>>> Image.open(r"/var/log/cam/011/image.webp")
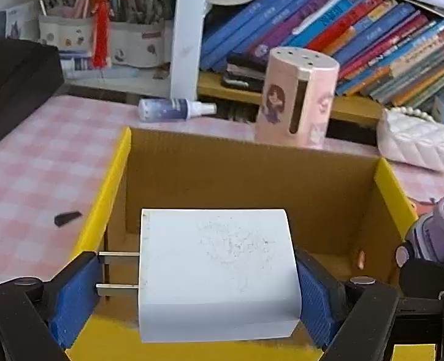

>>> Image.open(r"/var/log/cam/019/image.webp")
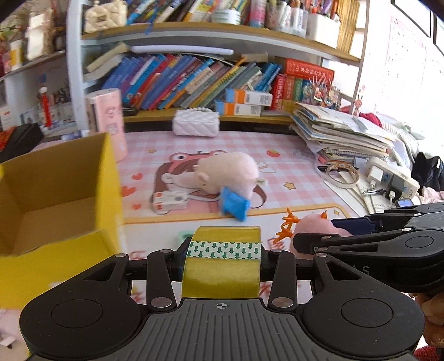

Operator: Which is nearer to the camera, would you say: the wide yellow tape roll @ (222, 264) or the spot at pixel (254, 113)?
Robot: The wide yellow tape roll @ (222, 264) is nearer the lens.
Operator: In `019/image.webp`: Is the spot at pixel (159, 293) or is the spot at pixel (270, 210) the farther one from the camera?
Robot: The spot at pixel (270, 210) lies farther out.
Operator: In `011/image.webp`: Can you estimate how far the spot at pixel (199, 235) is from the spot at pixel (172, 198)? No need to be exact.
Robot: Roughly 28 cm.
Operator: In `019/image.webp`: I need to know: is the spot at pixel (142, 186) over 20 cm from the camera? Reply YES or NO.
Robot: YES.
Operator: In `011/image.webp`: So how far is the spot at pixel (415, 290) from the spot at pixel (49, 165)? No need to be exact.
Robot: About 46 cm apart.
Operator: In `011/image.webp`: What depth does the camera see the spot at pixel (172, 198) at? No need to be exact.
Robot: I'd estimate 41 cm.
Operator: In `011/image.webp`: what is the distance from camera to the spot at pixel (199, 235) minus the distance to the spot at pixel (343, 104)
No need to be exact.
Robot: Around -59 cm, I think.
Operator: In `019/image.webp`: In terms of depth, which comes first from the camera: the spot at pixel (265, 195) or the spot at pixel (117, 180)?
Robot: I'd say the spot at pixel (117, 180).
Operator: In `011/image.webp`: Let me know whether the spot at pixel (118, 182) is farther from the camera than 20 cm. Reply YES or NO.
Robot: YES.
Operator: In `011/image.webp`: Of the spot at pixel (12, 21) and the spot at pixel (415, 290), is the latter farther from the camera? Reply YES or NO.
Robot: NO.
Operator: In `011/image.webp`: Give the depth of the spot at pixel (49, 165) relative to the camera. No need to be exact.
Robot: It's 53 cm away.
